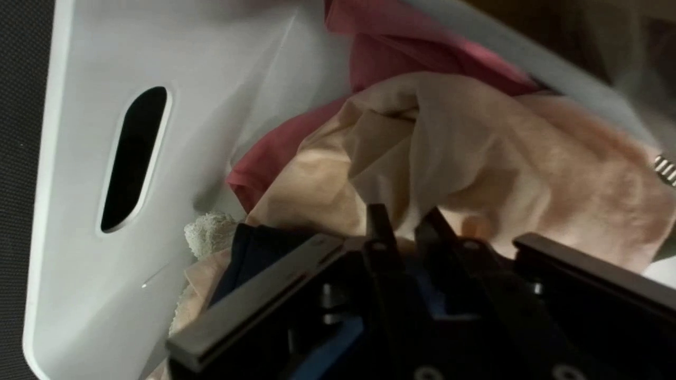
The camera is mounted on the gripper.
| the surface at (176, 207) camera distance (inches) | 11.2 |
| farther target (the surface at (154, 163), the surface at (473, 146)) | surface at (154, 163) |
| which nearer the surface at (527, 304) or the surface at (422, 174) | surface at (527, 304) |
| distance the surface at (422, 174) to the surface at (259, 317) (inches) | 3.5 |
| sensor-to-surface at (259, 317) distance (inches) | 3.6 |
